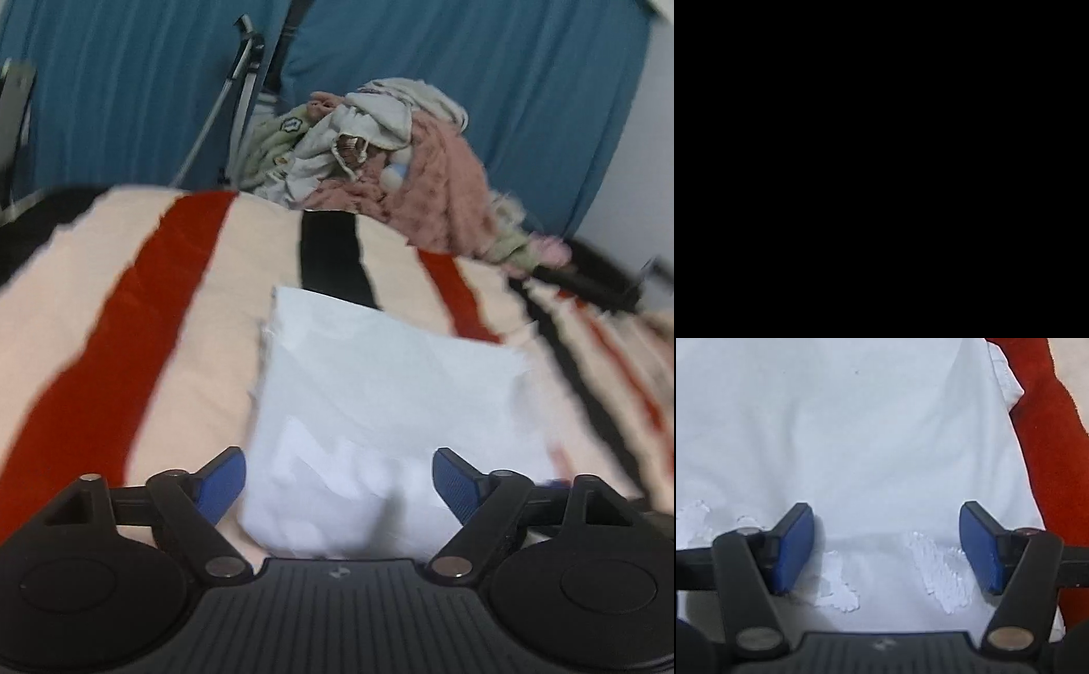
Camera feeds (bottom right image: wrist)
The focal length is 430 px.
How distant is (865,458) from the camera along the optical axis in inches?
6.87

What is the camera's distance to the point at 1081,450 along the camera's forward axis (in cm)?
22.2

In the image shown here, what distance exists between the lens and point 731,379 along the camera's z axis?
0.20 meters

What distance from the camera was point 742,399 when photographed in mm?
192

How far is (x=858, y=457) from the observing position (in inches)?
6.88

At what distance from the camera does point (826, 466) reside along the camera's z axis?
0.566 feet

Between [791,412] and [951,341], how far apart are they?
0.09 metres

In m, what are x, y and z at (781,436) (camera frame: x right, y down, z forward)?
(-0.044, -0.029, 0.181)

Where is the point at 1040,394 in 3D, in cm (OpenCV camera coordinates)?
(10.1, -6.8, 25.3)

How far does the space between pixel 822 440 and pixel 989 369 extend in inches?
3.30

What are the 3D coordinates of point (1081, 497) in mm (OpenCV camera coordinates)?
(99, -1, 199)

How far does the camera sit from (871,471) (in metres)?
0.17

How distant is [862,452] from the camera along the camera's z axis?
17.6cm

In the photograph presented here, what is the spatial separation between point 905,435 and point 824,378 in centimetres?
5.5

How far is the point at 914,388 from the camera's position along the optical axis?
19.3 cm
